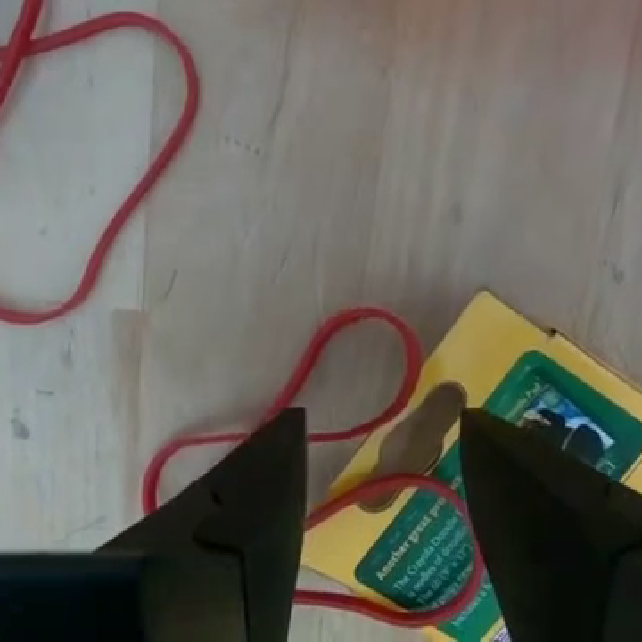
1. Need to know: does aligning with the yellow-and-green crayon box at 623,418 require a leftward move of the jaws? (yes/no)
no
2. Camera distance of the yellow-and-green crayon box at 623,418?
4.8 inches
